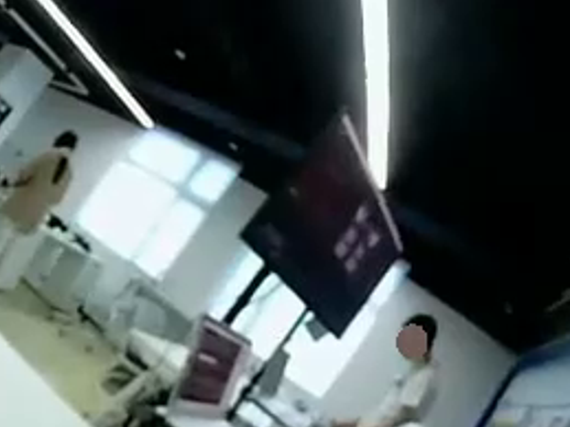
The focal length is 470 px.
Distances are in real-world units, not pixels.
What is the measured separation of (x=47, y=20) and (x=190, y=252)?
10.537ft

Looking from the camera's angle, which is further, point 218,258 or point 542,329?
point 218,258

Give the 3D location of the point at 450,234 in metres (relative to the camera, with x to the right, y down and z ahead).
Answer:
(1.423, 0.132, 3.861)

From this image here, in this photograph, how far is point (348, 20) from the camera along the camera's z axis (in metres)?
2.66

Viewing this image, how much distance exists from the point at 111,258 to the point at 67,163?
167.9 cm

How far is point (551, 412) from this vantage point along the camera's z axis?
8.403ft

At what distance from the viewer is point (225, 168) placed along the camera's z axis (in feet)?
17.53

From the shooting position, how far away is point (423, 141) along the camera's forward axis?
3.24 m

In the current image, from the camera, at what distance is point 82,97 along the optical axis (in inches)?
224.86

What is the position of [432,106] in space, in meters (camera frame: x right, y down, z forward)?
(0.941, -0.717, 2.852)

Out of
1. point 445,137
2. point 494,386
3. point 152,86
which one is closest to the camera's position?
point 445,137

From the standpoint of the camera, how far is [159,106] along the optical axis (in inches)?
205.30

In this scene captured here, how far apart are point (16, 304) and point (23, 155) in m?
2.54

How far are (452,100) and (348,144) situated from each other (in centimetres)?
199.2

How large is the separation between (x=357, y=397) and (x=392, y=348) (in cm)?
60.7

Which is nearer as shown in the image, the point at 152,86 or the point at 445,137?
the point at 445,137

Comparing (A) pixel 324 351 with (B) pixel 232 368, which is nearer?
(B) pixel 232 368

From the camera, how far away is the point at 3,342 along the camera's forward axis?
93.7 cm

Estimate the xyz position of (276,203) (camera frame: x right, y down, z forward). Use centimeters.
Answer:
(-1.7, -1.9, 91.5)

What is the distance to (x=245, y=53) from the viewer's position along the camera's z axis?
141.01 inches

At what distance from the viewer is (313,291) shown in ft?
3.69

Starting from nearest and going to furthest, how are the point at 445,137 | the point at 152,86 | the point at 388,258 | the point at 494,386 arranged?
1. the point at 388,258
2. the point at 445,137
3. the point at 494,386
4. the point at 152,86

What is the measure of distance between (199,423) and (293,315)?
11.611 feet
